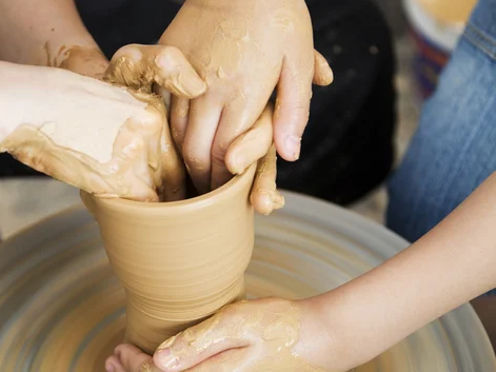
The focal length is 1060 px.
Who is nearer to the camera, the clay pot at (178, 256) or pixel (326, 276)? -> the clay pot at (178, 256)
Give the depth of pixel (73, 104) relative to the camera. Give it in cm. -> approx. 72.2 cm
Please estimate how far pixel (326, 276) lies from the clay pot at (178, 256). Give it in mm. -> approx. 209 mm
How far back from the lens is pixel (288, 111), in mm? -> approx. 797 mm
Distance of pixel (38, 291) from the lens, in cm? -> approx. 90.5 cm
